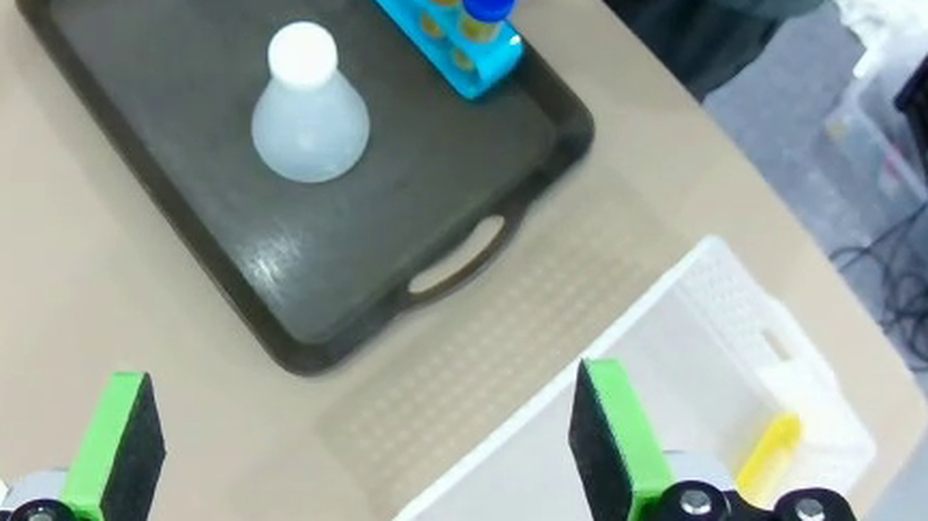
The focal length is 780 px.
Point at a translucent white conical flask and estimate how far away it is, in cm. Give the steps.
Position in the image: (307, 127)
Edge pixels: (260, 101), (363, 101)
Apparent span = 363 - 260 = 103 px
Physical span ≈ 7.1 cm
Distance = focal length * physical span / apparent span = 780 * 7.1 / 103 = 53.8 cm
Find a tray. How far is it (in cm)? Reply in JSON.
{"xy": [155, 18], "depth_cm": 59.4}
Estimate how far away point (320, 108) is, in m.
0.484
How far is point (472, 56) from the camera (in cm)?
52.7
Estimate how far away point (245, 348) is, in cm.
52.9
